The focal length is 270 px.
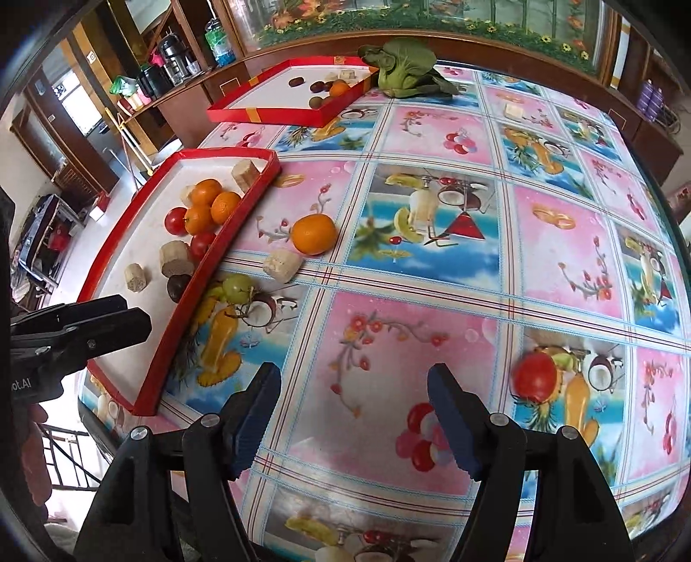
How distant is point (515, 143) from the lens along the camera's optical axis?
0.251m

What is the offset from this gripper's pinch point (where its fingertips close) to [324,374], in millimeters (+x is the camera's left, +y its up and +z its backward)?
(20, -16, -48)

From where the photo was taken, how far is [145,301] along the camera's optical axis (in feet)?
0.726

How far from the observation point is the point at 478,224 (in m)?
0.209

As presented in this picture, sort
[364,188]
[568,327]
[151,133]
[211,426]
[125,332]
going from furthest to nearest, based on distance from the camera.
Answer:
1. [151,133]
2. [364,188]
3. [568,327]
4. [125,332]
5. [211,426]

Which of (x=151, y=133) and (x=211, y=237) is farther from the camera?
(x=151, y=133)

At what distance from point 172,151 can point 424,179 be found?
189.2 cm

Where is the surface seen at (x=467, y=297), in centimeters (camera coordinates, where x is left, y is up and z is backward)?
(-8.5, 0.0, -18.4)

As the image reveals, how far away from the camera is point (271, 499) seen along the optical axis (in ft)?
0.457

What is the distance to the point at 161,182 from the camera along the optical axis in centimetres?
28.8

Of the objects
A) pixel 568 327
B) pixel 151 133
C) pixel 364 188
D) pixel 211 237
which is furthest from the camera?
pixel 151 133

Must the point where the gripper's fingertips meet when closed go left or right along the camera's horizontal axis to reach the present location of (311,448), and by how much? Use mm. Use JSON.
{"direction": "left", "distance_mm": 29}

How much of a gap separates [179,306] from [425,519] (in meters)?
0.241

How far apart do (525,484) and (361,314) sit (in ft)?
0.577

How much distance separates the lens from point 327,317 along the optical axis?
19.4 cm

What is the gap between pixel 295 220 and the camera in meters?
0.239

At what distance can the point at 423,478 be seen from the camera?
13.7cm

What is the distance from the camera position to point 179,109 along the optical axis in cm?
98.1

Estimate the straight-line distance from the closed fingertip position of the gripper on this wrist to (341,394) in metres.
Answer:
0.050

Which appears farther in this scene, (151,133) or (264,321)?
(151,133)

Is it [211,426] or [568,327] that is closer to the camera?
[211,426]

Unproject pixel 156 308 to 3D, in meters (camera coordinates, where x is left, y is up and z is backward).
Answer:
(0.198, -0.011, -0.216)

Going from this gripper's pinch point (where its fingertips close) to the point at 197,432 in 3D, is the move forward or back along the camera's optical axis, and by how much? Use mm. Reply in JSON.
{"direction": "back", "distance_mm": 64}

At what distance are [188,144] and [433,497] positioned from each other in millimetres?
1919

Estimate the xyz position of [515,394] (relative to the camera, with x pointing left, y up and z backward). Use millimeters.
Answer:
(-105, -63, -140)

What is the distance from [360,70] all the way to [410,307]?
1.622 ft

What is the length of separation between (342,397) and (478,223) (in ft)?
0.592
